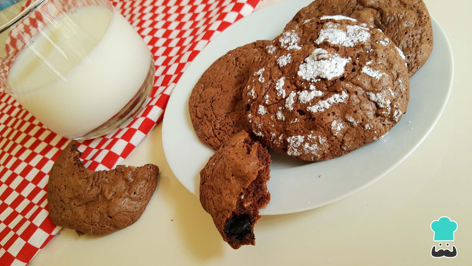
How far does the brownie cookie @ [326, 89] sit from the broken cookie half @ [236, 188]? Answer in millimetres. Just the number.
61
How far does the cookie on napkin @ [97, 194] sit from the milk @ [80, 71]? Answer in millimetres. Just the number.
70
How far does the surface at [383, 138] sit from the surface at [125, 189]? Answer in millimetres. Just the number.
140
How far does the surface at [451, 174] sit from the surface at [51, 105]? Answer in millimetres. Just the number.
212
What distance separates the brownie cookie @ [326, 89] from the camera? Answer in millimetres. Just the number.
183
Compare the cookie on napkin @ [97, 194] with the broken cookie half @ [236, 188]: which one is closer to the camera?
broken cookie half
